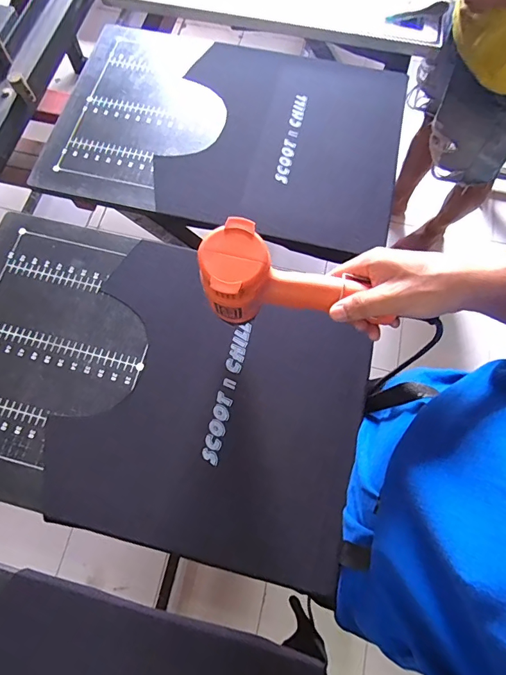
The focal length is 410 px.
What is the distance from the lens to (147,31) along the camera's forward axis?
2.604 ft

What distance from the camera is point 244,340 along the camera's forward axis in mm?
589

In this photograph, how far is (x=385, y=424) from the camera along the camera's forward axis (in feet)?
1.658

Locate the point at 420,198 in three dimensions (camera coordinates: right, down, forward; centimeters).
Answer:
(65.5, -54.9, 161.8)

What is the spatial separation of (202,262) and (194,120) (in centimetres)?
50.1

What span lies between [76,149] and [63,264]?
0.232 metres

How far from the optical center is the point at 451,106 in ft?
3.383

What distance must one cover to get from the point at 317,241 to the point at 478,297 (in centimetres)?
34.2

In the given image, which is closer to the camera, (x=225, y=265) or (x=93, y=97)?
(x=225, y=265)

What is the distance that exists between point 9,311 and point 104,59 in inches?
21.24

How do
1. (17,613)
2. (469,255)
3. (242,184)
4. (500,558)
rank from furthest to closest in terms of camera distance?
(469,255) > (242,184) > (17,613) > (500,558)

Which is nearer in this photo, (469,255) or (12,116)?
(12,116)

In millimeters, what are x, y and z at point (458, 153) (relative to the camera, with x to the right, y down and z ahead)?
(563, -506, 1127)

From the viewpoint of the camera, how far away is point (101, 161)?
0.691 metres

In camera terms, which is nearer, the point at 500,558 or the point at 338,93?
the point at 500,558

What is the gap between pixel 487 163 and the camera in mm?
1140

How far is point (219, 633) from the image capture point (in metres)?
0.497

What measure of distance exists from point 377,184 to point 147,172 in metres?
0.395

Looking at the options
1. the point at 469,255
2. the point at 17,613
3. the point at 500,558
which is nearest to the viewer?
the point at 500,558

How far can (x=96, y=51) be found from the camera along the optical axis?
775 millimetres

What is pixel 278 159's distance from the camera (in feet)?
2.320

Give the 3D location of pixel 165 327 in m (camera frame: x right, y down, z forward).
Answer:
(-0.128, -0.016, 0.592)

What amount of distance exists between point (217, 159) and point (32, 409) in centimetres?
49.2
